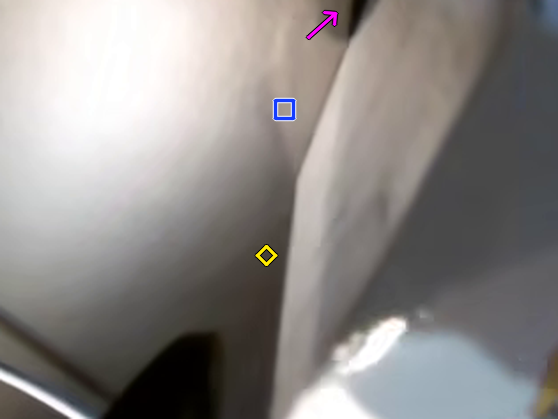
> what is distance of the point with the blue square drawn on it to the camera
approximately 11.3cm
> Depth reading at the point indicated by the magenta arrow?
approximately 10.4cm
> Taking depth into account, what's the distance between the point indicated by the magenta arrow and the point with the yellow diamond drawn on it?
approximately 6.8cm
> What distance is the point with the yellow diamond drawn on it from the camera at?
approximately 13.1cm
